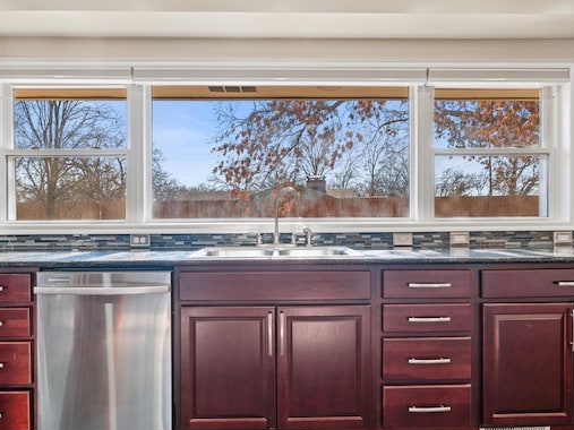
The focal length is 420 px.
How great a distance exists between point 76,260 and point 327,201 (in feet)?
4.84

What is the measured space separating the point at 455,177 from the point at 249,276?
1.53 m

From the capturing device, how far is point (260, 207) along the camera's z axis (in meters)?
2.68

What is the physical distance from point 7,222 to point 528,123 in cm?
332

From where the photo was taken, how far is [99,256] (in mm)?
2178

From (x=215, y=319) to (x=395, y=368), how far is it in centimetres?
89

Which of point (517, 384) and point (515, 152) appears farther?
point (515, 152)

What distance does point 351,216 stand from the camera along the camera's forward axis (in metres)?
2.68

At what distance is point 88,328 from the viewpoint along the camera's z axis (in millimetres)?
1939

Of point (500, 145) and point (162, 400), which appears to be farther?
point (500, 145)

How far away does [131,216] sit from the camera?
257cm

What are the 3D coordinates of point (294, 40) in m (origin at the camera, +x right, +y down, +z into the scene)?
(0.05, -1.05, 2.54)

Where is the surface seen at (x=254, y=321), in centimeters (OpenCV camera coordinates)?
(-16, 51, 197)

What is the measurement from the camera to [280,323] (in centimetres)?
198

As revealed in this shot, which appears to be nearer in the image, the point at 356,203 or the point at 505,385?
the point at 505,385

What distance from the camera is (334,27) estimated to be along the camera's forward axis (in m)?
2.38

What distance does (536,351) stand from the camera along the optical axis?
2019 millimetres

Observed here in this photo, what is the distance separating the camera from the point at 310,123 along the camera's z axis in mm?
2689

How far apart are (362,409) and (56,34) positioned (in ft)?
8.74

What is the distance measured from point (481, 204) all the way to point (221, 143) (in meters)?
1.71

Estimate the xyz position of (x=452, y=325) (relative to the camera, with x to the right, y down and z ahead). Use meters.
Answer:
(0.79, 0.53, 2.02)
